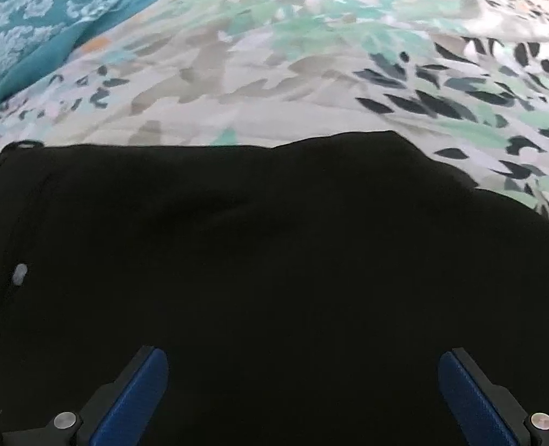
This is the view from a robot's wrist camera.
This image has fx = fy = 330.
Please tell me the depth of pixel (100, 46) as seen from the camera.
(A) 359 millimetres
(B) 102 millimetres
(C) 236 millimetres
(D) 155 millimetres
A

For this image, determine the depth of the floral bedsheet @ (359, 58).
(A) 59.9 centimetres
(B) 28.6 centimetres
B

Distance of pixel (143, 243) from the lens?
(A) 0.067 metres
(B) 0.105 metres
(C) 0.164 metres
C

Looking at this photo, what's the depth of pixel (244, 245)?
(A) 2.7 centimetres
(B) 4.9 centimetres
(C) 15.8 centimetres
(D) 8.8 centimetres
C

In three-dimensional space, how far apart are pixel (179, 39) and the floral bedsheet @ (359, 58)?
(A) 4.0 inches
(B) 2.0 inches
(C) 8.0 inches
C

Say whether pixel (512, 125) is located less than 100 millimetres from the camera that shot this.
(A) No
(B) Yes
A

